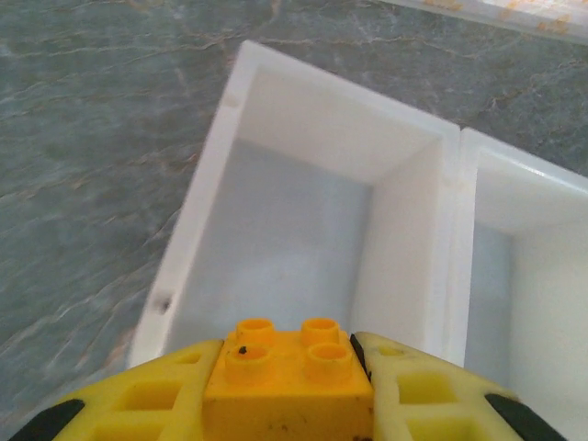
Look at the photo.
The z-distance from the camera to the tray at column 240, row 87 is 0.161 m.
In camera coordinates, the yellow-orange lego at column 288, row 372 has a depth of 0.068 m.
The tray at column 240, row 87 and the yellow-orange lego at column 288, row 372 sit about 0.130 m from each other.
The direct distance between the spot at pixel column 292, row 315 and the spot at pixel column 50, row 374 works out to 0.128 m.
